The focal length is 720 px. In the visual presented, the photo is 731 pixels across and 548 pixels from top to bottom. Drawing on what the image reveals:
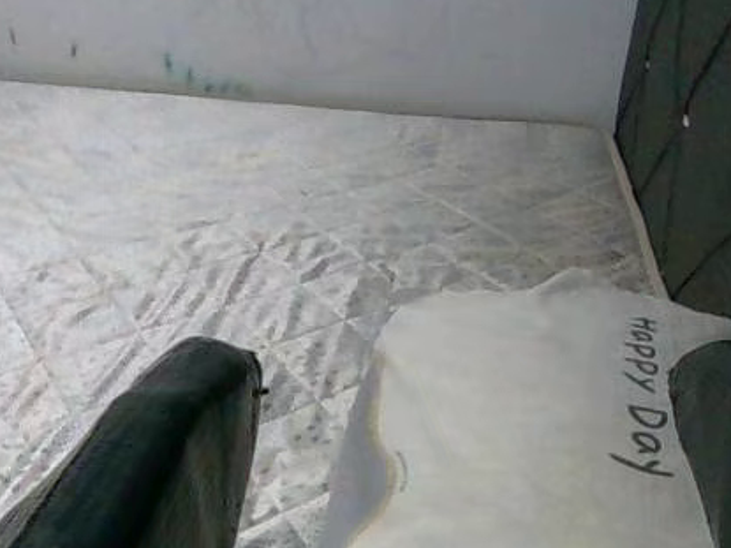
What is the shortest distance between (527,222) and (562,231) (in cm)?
5.0

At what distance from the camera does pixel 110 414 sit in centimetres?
7.7

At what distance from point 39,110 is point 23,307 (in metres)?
0.647

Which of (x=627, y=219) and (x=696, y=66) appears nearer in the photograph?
(x=696, y=66)

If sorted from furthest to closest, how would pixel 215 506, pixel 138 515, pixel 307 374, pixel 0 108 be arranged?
pixel 0 108
pixel 307 374
pixel 215 506
pixel 138 515

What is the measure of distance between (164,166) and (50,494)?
1106 mm

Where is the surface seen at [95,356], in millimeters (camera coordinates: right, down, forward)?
(-264, 83, 724)

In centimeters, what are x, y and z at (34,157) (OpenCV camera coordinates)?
(-50.4, -17.6, 114.7)

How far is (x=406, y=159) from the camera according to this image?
1139 mm

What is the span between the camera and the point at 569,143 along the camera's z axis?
46.73 inches

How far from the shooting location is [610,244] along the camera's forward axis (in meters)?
0.906

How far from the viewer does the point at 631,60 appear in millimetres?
1141

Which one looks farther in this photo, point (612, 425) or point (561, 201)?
point (561, 201)

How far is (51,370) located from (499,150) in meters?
0.750

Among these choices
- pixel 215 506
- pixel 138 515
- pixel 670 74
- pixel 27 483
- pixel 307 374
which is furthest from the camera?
pixel 670 74

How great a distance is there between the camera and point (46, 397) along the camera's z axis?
672 mm

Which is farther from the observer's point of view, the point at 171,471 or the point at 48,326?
the point at 48,326

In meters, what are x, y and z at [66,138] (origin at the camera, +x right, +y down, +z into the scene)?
(-0.484, -0.218, 1.218)

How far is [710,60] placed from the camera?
74.2cm

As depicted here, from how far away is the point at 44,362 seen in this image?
0.716 meters

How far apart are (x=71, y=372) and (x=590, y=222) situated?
25.92 inches

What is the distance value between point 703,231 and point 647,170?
0.281 meters

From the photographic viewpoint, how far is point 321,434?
0.629 metres
